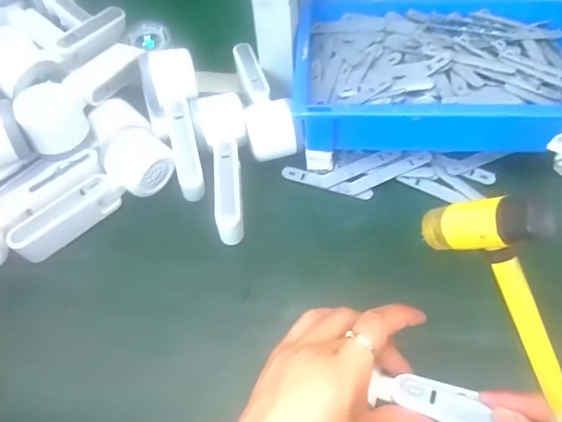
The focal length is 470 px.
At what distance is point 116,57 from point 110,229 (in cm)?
19.9

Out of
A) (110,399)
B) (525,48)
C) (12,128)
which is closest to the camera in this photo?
(110,399)

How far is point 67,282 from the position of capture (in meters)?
0.450

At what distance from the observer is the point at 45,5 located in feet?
2.172

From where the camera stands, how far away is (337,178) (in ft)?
1.591

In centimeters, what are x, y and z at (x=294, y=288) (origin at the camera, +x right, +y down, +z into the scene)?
(1.3, 7.1, 42.8)

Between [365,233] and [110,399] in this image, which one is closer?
[110,399]

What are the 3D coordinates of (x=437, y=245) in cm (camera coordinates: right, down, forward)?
(8.5, 1.9, 25.5)

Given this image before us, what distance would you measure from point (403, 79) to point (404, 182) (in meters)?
0.103

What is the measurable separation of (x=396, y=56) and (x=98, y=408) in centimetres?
44.1

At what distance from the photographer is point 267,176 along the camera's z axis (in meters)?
0.490

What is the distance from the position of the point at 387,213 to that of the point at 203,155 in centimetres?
19.7

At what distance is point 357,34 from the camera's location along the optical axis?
0.521m

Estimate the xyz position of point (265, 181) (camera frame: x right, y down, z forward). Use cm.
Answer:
(-1.6, -3.1, 48.6)

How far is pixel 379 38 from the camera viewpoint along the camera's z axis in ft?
1.687

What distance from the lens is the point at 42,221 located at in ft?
1.424

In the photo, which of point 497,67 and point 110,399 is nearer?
point 110,399

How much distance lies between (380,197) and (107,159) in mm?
277

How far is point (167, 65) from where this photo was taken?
486mm

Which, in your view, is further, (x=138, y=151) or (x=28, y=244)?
(x=138, y=151)

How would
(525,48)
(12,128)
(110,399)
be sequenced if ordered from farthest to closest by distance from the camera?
(525,48), (12,128), (110,399)

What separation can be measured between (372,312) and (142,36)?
43.9cm

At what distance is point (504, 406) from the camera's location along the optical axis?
296 mm
